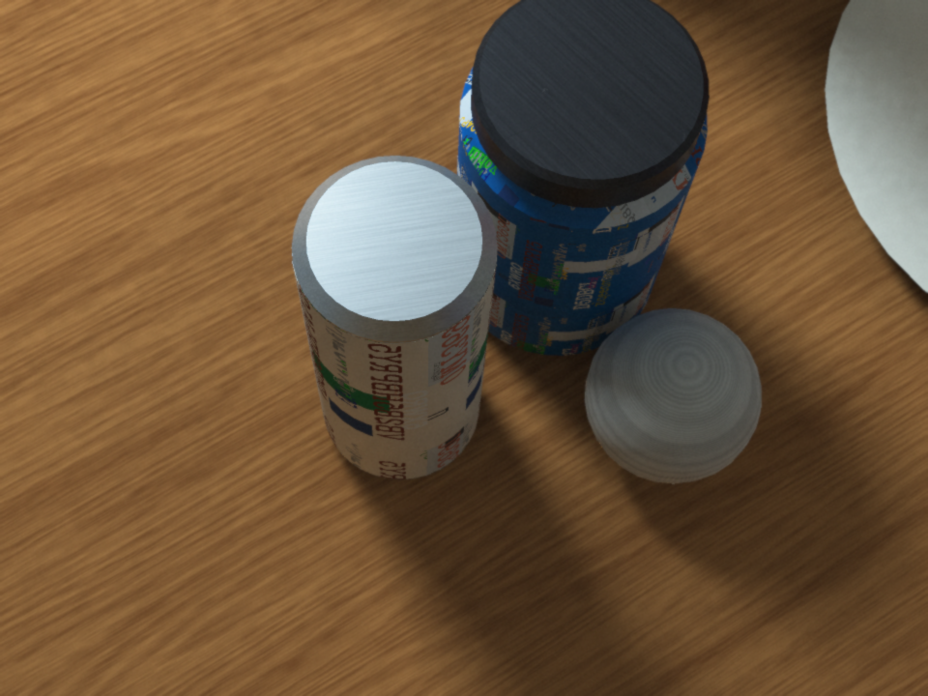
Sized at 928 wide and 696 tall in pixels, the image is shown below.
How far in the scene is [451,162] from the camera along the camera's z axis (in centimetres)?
52.4

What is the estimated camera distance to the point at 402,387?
390 millimetres

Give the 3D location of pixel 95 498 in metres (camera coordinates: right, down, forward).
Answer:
(-0.123, 0.050, 0.474)

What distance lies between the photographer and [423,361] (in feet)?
1.227

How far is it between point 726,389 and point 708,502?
58 millimetres

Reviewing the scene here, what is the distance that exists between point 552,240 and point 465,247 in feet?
0.168

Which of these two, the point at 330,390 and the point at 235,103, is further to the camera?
the point at 235,103

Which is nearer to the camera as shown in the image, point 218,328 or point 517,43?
point 517,43

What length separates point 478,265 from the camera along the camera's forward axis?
1.188 feet

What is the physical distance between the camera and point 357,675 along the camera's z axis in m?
0.456

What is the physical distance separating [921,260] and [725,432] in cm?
11.4

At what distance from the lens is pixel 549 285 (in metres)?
0.437

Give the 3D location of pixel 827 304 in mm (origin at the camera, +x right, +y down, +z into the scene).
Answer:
(130, -15, 507)

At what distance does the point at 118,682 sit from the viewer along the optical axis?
45.3 centimetres

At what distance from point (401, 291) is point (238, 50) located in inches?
8.52

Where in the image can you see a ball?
(673,395)

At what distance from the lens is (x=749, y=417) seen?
1.462 ft

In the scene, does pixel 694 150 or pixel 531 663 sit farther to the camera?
pixel 531 663
